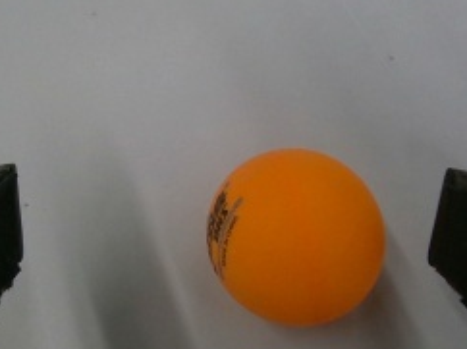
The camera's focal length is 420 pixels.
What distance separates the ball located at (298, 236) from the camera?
8.1 centimetres

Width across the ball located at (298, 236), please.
3.6 centimetres

